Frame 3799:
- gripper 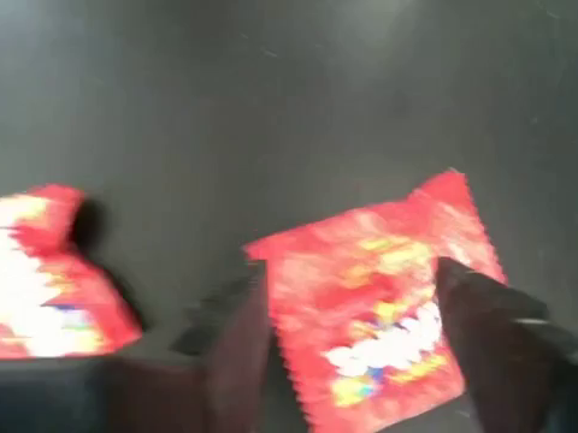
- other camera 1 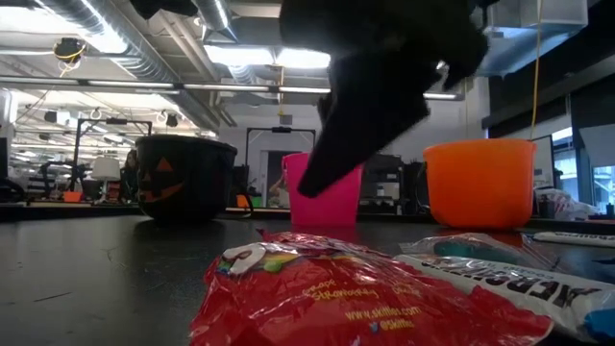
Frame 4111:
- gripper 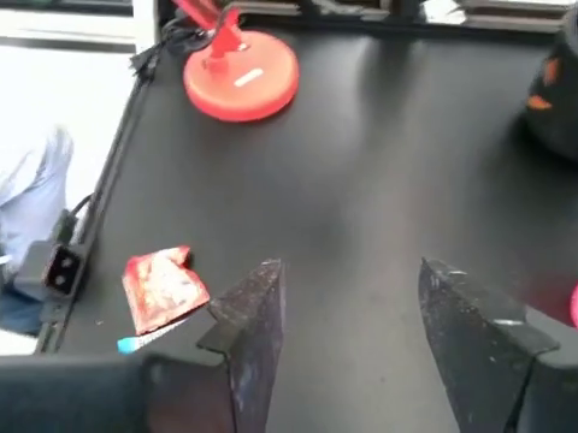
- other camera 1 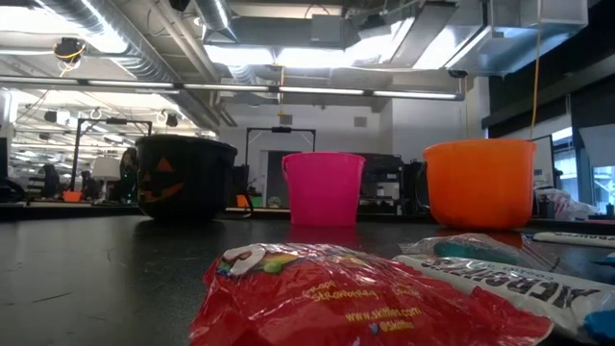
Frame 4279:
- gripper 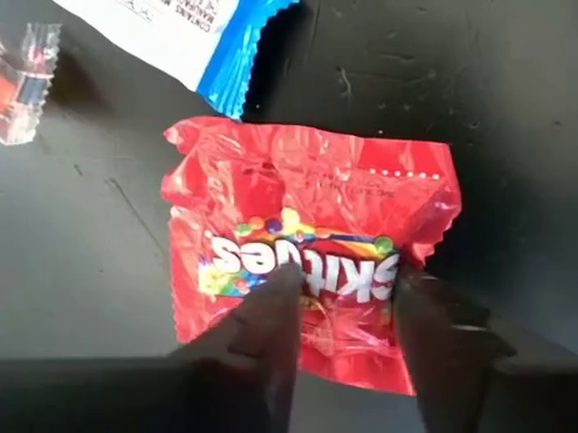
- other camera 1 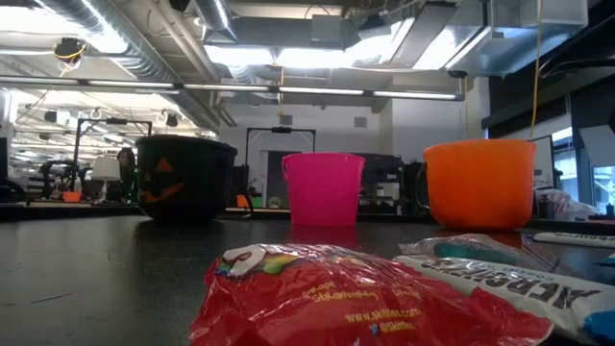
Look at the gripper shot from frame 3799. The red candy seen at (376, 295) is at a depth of 13 cm.
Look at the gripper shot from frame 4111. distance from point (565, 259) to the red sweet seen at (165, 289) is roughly 42 cm
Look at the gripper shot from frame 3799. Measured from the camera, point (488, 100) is 16 cm away.
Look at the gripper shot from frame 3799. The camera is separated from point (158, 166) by 16 cm.
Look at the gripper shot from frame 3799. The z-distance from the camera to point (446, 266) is 10 cm.
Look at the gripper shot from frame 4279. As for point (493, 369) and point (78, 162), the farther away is point (78, 162).
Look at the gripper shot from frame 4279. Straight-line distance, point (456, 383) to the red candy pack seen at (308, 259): 4 cm.
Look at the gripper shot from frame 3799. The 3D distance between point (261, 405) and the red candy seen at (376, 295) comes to 6 cm.
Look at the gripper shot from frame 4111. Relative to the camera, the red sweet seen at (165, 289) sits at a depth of 39 cm.
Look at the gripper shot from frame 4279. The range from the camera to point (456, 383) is 7 cm.
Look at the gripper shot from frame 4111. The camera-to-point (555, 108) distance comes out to 42 cm.
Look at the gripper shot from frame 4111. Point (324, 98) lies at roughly 52 cm from the camera.
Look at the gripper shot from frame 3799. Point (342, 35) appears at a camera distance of 16 cm.
